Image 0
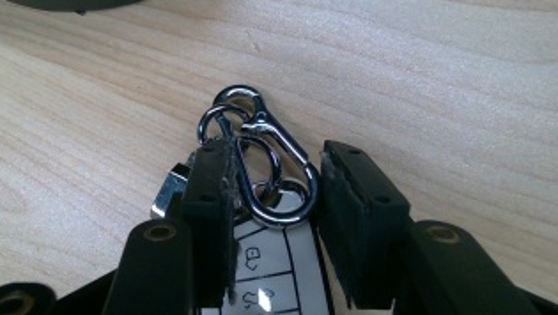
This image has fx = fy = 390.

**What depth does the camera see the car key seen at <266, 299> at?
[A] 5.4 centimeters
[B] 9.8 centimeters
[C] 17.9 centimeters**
B

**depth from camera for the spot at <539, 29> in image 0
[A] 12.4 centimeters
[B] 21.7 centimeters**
A

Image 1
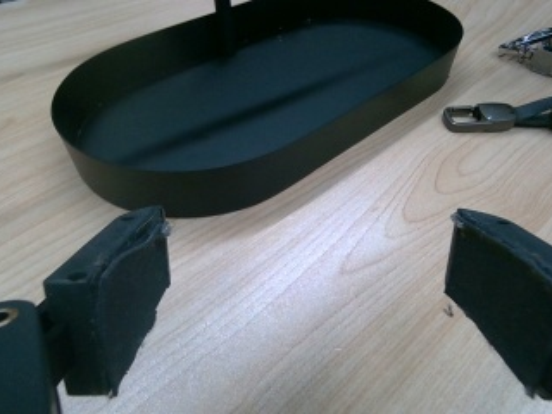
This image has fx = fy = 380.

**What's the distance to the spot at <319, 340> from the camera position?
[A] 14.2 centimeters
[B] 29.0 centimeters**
A

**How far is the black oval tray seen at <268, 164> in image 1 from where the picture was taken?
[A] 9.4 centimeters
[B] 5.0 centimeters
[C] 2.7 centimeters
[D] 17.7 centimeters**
D

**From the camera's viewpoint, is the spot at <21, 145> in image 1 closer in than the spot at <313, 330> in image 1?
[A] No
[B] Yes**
A

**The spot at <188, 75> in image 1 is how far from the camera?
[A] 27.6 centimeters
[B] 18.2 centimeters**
A

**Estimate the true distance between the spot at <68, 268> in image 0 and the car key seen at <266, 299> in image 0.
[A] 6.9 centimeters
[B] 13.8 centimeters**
A

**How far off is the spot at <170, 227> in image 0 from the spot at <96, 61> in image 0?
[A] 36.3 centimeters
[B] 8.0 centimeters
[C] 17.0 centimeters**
B

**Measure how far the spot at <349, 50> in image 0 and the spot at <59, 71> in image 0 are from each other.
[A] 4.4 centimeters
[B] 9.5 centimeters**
B

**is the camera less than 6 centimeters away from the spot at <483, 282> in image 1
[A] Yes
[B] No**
B

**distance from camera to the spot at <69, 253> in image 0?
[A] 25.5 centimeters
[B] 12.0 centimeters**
B

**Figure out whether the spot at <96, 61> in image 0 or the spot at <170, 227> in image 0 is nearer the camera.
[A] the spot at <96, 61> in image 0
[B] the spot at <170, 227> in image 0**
B

